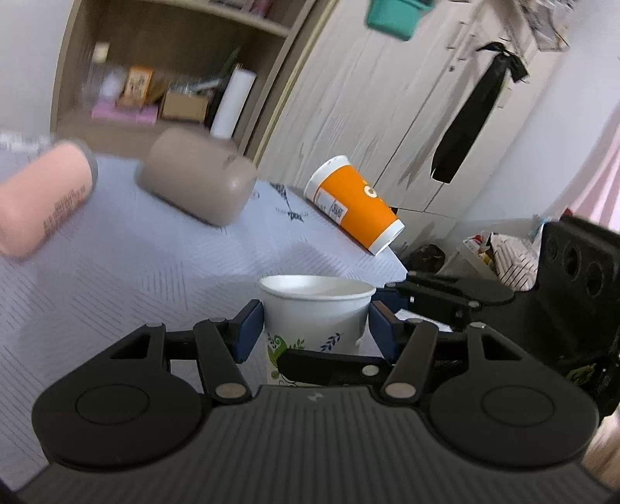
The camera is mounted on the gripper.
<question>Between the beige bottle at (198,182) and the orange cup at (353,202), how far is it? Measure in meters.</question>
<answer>about 0.205 m</answer>
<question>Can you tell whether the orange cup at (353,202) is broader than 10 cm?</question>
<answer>no</answer>
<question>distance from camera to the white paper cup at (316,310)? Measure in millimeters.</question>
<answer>about 124 mm</answer>
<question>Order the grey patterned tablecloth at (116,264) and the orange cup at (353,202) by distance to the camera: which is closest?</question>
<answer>the grey patterned tablecloth</answer>
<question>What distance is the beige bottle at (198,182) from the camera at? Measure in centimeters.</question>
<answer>about 24.7 cm</answer>
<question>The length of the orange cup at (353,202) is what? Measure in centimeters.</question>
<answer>about 14.0 cm</answer>
